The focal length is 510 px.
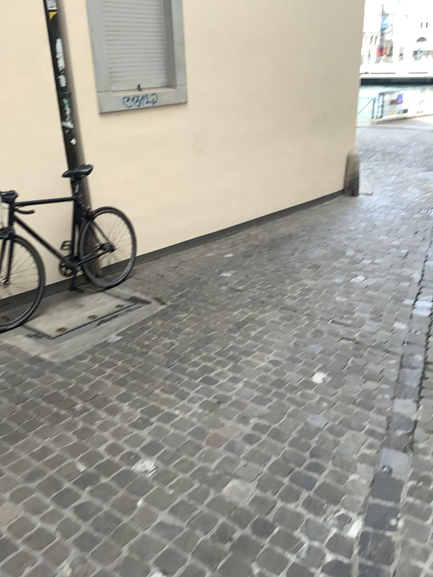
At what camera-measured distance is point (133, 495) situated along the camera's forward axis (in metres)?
2.02

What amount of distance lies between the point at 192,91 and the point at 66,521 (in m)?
4.13

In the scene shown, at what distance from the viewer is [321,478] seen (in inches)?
83.8

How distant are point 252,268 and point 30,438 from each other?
2.84 metres

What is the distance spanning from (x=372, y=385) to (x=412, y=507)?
0.93m

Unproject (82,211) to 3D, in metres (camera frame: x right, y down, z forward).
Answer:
(-1.04, -0.61, 3.96)

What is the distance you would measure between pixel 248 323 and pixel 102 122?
207 cm

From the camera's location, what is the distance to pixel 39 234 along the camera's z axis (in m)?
3.96

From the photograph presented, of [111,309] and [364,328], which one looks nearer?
[364,328]

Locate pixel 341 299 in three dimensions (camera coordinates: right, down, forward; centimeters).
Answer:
(101, 9, 413)

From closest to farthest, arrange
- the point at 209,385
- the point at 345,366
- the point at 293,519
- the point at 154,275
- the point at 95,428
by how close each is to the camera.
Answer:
the point at 293,519
the point at 95,428
the point at 209,385
the point at 345,366
the point at 154,275

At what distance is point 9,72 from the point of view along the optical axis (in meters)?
3.45

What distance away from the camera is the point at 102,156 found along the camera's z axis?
14.0ft

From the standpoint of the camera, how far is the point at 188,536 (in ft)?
6.00

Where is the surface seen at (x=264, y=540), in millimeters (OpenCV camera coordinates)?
(172, 903, 1817)

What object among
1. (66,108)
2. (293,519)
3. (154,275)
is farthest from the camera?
(154,275)

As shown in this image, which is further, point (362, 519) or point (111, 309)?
point (111, 309)

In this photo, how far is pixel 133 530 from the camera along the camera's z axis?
72.9 inches

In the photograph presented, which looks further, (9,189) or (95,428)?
(9,189)

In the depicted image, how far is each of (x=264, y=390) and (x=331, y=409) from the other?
38 cm

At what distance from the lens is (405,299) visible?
164 inches

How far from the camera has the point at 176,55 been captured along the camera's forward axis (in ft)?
15.5

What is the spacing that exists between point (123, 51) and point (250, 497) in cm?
370
